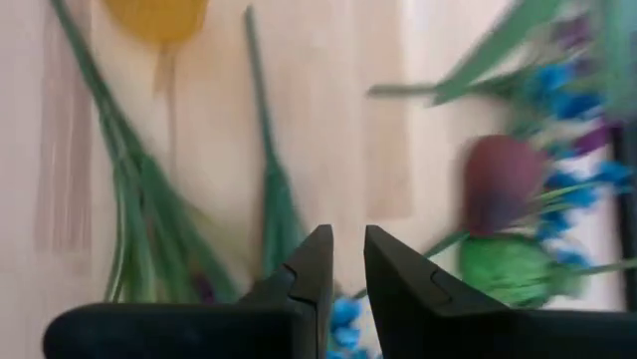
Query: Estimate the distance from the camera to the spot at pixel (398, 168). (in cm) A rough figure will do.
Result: 28 centimeters.
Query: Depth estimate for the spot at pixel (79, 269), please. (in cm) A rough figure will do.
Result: 19 centimeters.
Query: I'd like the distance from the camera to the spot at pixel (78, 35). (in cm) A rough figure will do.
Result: 19 centimeters.
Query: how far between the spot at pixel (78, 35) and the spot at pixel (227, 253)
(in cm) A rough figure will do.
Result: 16 centimeters.
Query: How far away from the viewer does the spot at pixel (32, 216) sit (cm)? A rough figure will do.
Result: 18 centimeters.
